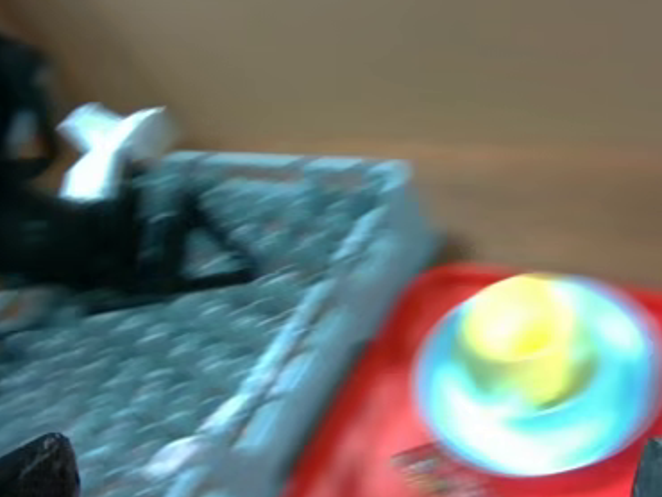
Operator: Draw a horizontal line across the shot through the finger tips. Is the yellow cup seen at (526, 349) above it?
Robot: yes
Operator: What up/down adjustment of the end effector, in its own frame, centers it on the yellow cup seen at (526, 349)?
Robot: 16.7 centimeters down
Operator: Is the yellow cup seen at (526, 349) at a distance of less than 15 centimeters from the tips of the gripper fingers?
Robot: no
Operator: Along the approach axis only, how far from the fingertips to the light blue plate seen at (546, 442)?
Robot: approx. 26.6 centimeters
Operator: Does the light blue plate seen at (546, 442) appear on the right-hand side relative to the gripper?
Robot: yes
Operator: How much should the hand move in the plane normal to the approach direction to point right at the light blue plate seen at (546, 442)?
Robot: 14.2 centimeters to the right, then 24.2 centimeters down
